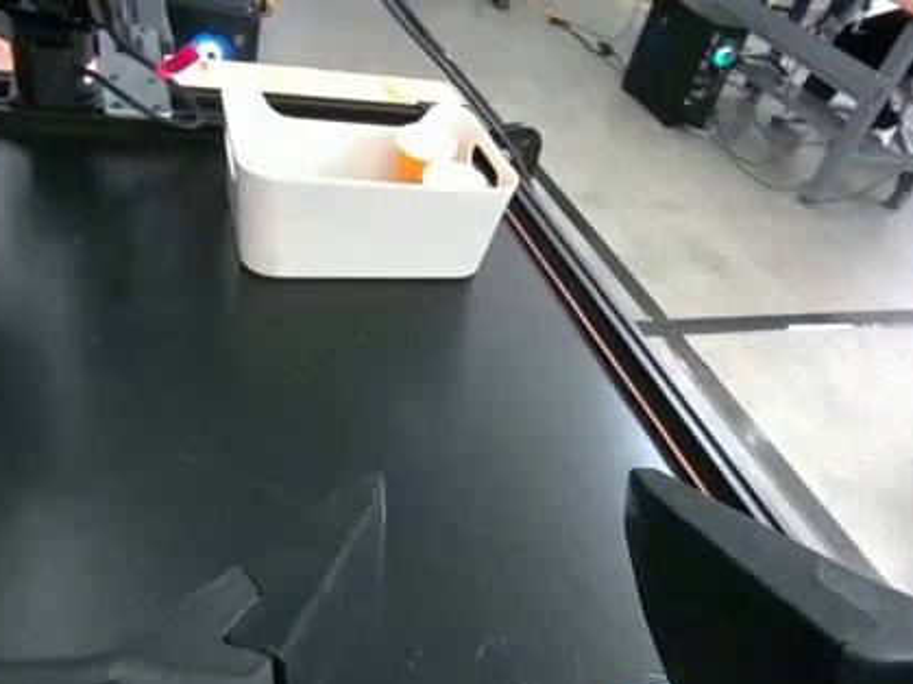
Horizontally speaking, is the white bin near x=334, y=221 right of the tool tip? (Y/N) N
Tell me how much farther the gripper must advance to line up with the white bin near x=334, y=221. 0.376 m
